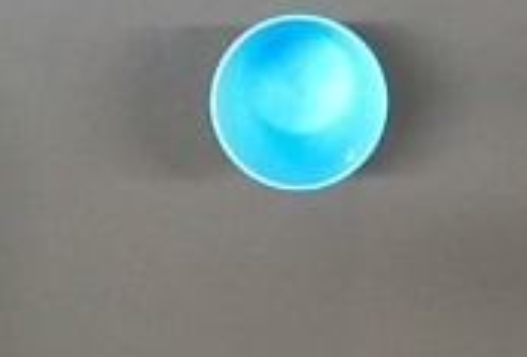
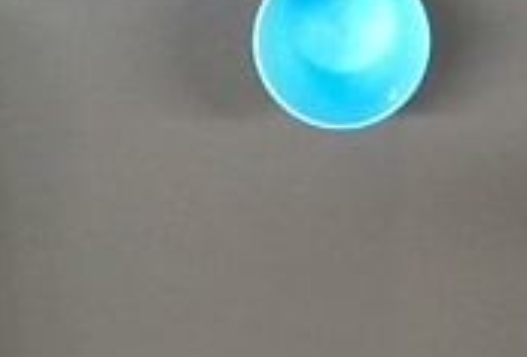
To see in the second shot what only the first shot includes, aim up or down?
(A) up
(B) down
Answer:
(A)
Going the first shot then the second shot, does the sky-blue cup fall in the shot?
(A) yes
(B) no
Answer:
(B)
